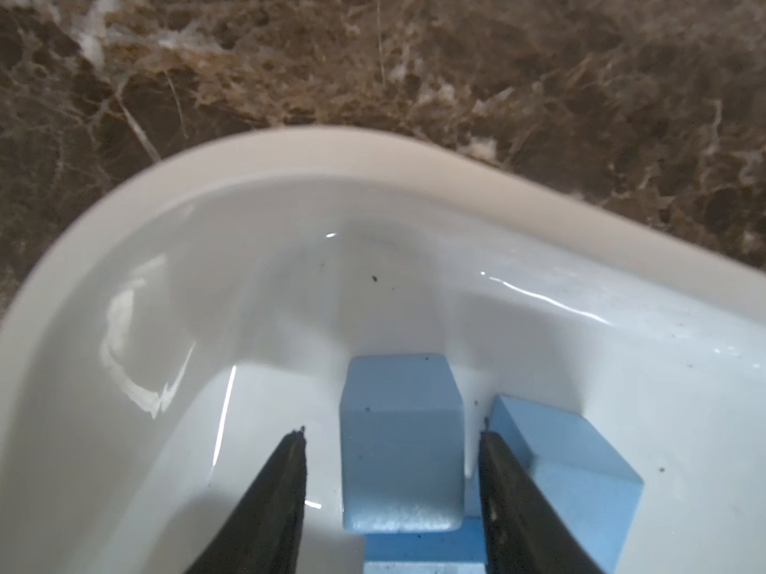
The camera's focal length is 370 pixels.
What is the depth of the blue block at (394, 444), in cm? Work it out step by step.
Physical size ≈ 2.8 cm
Edge pixels: (341, 446), (463, 442)
Size in pixels = √((463 − 341)² + (446 − 442)²) = 122 px
Distance = focal length × physical size / size in pixels = 370 × 2.8 / 122 = 8.5 cm
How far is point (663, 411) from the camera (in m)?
0.116
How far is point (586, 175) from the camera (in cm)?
11.1
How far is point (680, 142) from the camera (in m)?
0.110
